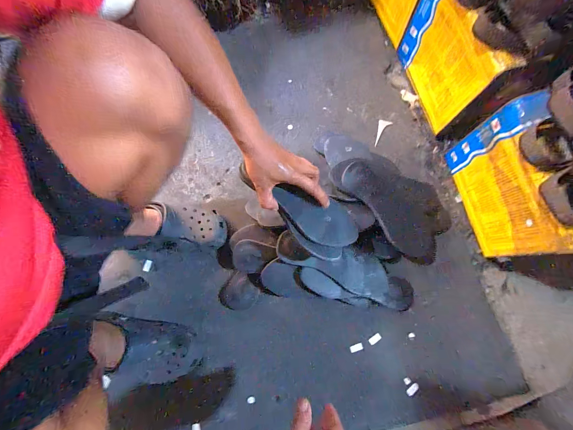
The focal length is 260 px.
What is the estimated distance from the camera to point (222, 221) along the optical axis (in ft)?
1.89

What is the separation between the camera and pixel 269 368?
0.55 meters

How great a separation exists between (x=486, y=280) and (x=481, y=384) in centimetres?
21.2

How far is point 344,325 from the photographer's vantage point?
0.55m

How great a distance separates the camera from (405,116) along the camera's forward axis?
653mm

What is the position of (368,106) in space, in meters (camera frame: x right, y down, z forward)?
(0.208, -0.277, 0.668)

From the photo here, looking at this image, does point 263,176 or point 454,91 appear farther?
point 454,91

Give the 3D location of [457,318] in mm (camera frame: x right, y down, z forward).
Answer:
(377, 230, 571)

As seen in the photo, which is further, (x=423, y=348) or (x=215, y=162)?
(x=215, y=162)

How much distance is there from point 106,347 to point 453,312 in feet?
2.29

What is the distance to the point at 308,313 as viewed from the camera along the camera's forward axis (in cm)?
56.0

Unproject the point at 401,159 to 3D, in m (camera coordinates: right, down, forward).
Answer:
(0.277, -0.135, 0.628)

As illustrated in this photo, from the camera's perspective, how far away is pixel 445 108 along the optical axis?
0.58 metres

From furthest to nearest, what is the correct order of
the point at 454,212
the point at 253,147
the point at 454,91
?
the point at 454,212 > the point at 454,91 > the point at 253,147

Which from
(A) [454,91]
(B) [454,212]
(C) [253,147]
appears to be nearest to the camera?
(C) [253,147]

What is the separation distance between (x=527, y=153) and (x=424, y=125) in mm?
260

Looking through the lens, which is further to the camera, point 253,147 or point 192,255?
point 192,255

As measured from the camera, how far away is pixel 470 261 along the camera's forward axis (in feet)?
1.93

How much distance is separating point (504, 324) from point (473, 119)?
0.45 metres

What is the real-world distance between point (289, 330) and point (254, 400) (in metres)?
0.15

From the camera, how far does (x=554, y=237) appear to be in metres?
0.40

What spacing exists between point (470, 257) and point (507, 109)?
1.046ft

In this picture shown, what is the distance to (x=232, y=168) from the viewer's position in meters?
0.64
